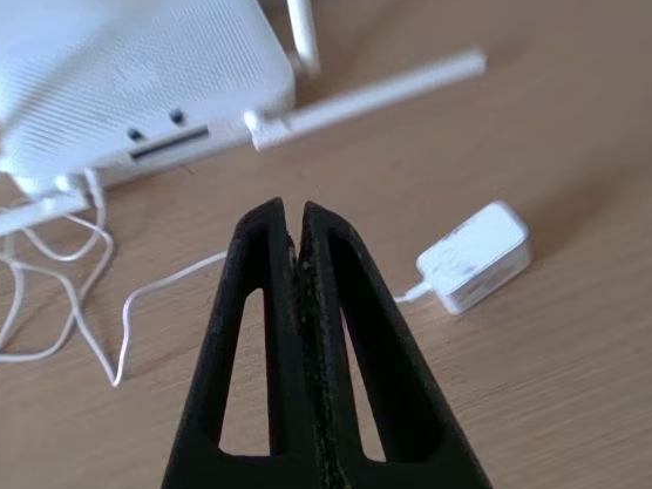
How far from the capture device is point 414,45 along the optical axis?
0.57 metres

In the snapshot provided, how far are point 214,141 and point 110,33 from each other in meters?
0.12

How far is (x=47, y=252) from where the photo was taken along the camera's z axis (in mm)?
486

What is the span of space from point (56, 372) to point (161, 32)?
0.25 m

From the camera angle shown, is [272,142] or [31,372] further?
[272,142]

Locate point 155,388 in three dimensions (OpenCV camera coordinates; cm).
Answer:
(-10.3, 8.6, 44.6)

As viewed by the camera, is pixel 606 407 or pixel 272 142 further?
pixel 272 142

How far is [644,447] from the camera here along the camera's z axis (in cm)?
42.9

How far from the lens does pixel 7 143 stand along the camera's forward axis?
505mm

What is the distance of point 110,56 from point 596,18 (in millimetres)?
350

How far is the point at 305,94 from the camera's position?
0.55 meters

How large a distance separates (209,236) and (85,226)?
0.09m

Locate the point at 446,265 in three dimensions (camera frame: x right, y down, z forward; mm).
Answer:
(64, 12, 433)

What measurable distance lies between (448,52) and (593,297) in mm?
206

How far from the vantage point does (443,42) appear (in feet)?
1.87

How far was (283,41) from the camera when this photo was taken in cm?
56.8

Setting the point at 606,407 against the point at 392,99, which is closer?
the point at 606,407

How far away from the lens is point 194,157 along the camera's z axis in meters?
0.52

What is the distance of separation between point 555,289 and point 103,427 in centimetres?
28.0

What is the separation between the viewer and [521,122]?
53.4 cm

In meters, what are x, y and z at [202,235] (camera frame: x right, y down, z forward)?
(-0.083, -0.006, 0.494)
